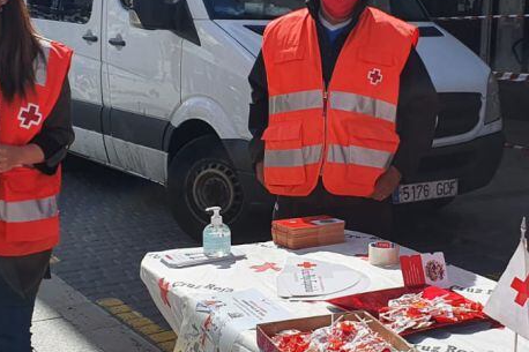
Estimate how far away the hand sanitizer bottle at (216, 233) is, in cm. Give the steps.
Opposite edges: (216, 206), (216, 259)
True size ≈ 19.0 cm
Size in the image = 259 − 206 = 53 px
Focal length ≈ 900 px
Distance from the camera = focal length × true size ÷ size in the image = 900 × 19.0 ÷ 53 = 322.6 cm
